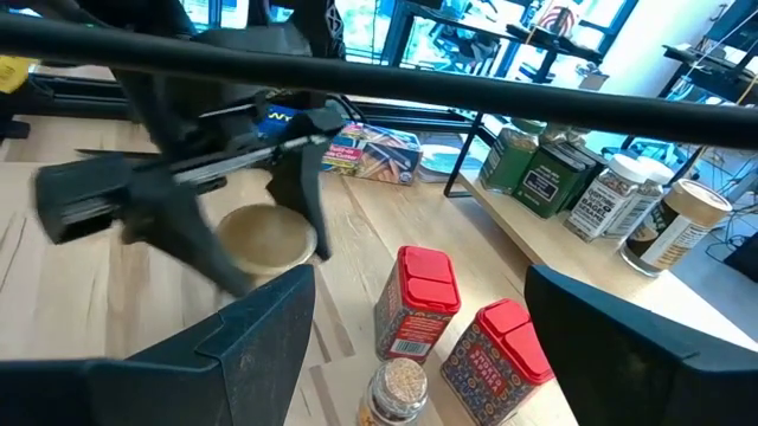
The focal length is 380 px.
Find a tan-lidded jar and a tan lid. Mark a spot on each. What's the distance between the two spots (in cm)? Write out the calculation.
Tan-lidded jar: at (680, 220), depth ≈ 43.0 cm
Tan lid: at (691, 199), depth ≈ 42.0 cm
Offset in the image plane ≈ 2.4 cm
Depth offset = 43.0 − 42.0 = 1.0 cm
Distance = √(offset in the image plane² + depth offset²) = √(2.4² + 1.0²) = 2.6 cm
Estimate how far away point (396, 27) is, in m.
2.757
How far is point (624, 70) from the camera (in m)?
3.754
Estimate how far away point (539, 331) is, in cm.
9.7
